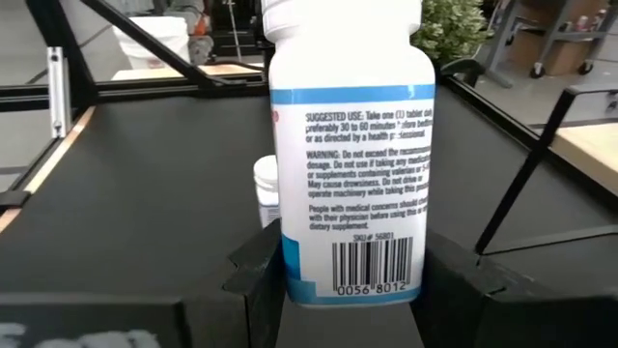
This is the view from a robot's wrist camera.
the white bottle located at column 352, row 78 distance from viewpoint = 0.067 meters
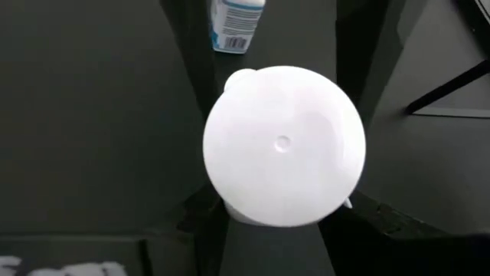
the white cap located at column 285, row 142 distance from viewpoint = 0.068 meters
